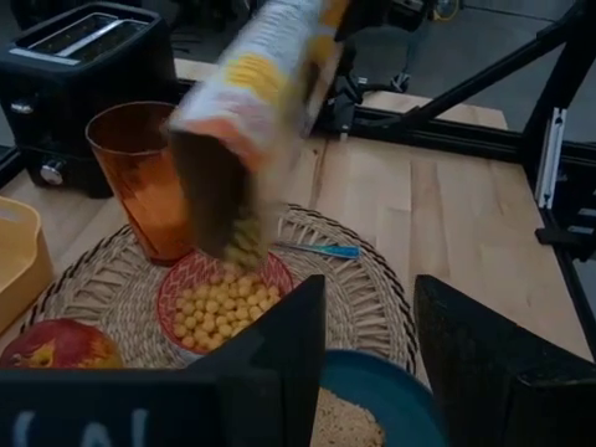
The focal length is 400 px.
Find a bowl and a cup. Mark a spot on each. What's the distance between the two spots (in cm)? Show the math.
Bowl: pixel (222, 302), depth ≈ 35.6 cm
Cup: pixel (134, 175), depth ≈ 35.1 cm
Difference across the image ≈ 13.5 cm
Depth difference = 35.6 - 35.1 = 0.5 cm
Distance = sqrt(difference across the image^2 + depth difference^2) = sqrt(13.5^2 + 0.5^2) = 13.5 cm
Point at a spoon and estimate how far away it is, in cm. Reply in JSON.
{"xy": [327, 250], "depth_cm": 49.0}
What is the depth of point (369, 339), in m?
0.411
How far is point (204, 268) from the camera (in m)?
0.381
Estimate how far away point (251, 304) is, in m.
0.358
